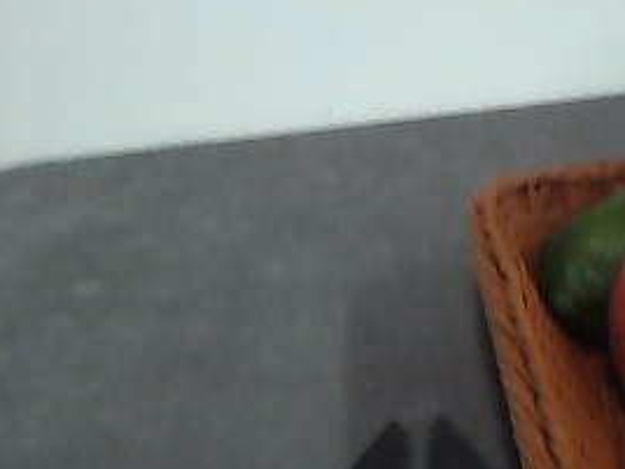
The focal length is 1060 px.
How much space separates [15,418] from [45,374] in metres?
0.033

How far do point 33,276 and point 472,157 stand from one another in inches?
10.66

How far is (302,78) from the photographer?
736 millimetres

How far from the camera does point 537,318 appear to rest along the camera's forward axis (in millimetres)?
375

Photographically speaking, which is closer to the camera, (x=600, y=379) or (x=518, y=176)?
(x=600, y=379)

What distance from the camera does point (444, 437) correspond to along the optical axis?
4.55 inches

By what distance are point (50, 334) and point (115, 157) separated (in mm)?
250

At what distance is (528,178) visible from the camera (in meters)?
0.468

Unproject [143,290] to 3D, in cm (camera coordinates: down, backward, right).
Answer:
(2.9, -55.7, -8.6)

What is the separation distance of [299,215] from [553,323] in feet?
0.804

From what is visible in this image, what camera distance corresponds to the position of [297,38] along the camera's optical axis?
723 millimetres

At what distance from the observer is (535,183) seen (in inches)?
18.36

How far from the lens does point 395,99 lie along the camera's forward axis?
29.28 inches

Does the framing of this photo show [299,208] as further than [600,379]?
Yes

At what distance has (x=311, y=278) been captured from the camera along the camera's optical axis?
1.778ft

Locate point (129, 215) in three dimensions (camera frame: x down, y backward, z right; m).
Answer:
(-0.012, -0.656, -0.110)

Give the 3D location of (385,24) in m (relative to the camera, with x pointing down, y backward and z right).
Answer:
(-0.144, -0.719, 0.050)

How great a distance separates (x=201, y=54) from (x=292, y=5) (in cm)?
7.1

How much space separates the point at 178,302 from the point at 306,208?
0.117 meters

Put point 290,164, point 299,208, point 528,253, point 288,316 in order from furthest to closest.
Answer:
1. point 290,164
2. point 299,208
3. point 288,316
4. point 528,253

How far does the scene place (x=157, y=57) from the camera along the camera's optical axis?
72.9 centimetres

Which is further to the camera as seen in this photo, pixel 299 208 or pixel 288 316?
pixel 299 208

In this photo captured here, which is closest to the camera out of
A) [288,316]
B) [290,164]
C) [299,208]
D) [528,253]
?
[528,253]
